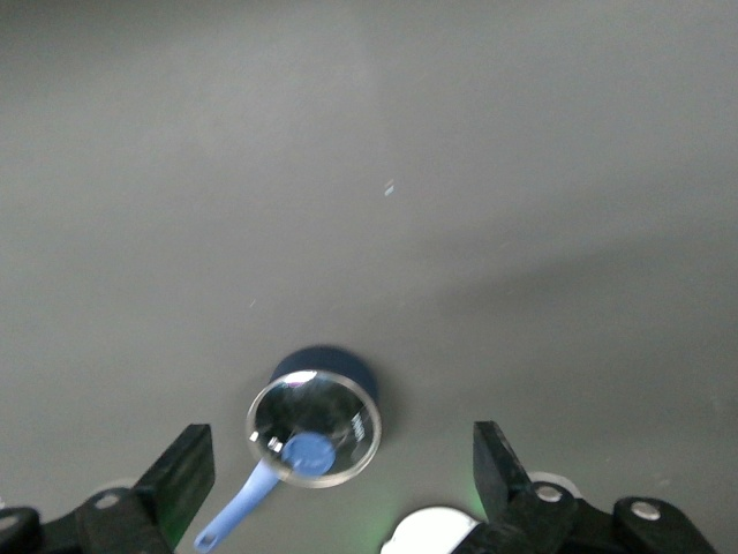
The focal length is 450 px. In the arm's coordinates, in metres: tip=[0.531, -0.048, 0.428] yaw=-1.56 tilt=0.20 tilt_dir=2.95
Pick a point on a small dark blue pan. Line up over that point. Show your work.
Small dark blue pan: at (317, 421)
Going straight down, the gripper lands at: (377, 238)
Offset right in the picture: about -0.077 m
Offset up in the picture: about -0.220 m
Picture right, in the arm's axes = (cos(yaw), sin(yaw)) = (cos(-1.56), sin(-1.56)) = (0.011, -1.000)
Picture up, in the arm's axes = (-sin(yaw), cos(yaw)) = (1.000, 0.011)
Move = offset right * picture right + offset up * picture up = -0.077 * (0.011, -1.000) + (-0.220) * (1.000, 0.011) = (-0.221, 0.075) m
New position = tip + move = (0.531, -0.048) + (-0.221, 0.075) = (0.310, 0.027) m
Length of the move = sqrt((-0.221)^2 + 0.075^2) = 0.233 m
Already lined up (within 0.02 m)? 0.233 >= 0.02, so no
